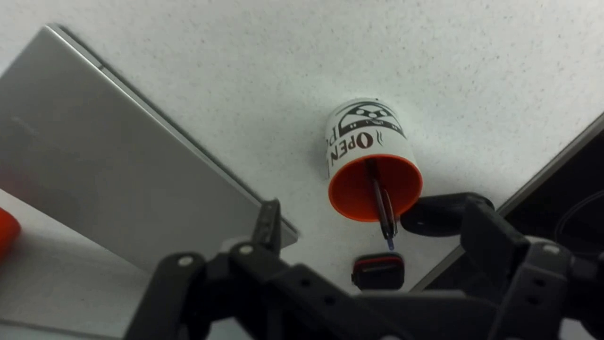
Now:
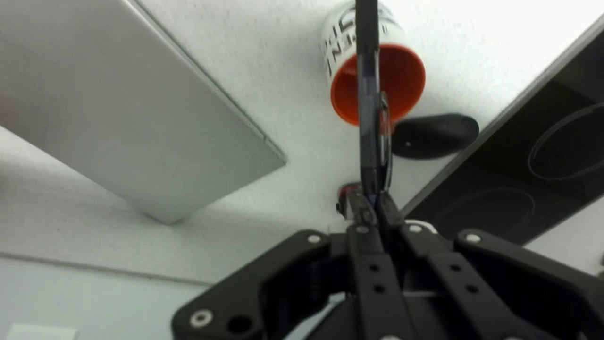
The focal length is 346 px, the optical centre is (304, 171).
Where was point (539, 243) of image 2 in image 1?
hidden
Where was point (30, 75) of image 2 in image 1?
[62, 169]
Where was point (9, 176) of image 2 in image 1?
[43, 249]
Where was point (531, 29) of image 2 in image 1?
[539, 117]
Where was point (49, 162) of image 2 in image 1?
[78, 237]
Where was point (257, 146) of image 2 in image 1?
hidden
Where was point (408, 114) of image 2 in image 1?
[418, 194]
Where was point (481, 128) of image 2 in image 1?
[497, 206]
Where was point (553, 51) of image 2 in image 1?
[565, 136]
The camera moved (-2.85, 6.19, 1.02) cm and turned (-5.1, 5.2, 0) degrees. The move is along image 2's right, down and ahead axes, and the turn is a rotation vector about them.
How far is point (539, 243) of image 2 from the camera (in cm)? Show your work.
In image 1: hidden, so can't triangulate
Depth by eye ≈ 68.7 cm
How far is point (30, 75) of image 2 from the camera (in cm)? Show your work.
In image 1: (62, 169)
Lens distortion: small
With the camera's turn undone = (62, 169) rotated by (5.1, -5.2, 0) degrees = (11, 137)
Parallax in y = 137 - 75 = 62 px
Pixels from centre = 137 - 171 = -34 px
Depth = (focal length * move down - pixels from centre * move ahead) / parallax = (346 * 6.19 - (-34) * 1.02) / 62 = (2141.74 - (-34.68)) / 62 = 2176.42 / 62 = 35.1 cm
